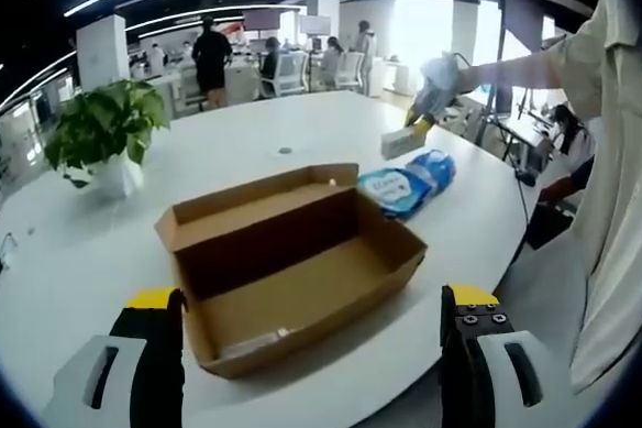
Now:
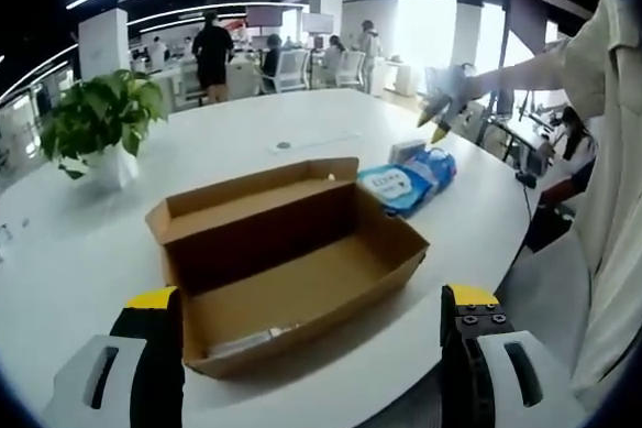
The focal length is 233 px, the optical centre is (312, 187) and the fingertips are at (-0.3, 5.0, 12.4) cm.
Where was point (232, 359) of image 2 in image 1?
[242, 359]
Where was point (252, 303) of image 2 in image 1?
[259, 305]
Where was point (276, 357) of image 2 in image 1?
[283, 356]
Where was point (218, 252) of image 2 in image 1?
[226, 258]
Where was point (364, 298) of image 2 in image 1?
[366, 299]
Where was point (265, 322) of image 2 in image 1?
[273, 323]
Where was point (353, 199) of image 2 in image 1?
[354, 204]
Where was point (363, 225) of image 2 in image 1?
[364, 228]
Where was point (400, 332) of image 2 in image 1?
[401, 331]
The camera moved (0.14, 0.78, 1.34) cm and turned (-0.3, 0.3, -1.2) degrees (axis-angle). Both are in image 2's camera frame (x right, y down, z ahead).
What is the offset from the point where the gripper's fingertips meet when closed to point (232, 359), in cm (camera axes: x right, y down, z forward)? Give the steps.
Match in image 1: (242, 359)
Lens distortion: too large to triangulate
Depth by eye ≈ 15.8 cm
Right of the camera ≈ -7.2 cm
Down from the camera ≈ 15.5 cm
From the fingertips = (right, down, depth) - fingertips = (-7.2, 15.5, 15.8) - (-0.3, 5.0, 12.4) = (-6.9, 10.5, 3.4) cm
Between the fingers? no
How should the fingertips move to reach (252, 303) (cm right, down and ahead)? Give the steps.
Match in image 1: (259, 305)
Lens distortion: too large to triangulate
Depth by eye ≈ 27.2 cm
Right of the camera ≈ -7.9 cm
Down from the camera ≈ 15.2 cm
From the fingertips = (right, down, depth) - fingertips = (-7.9, 15.2, 27.2) - (-0.3, 5.0, 12.4) = (-7.6, 10.2, 14.8) cm
Between the fingers? no
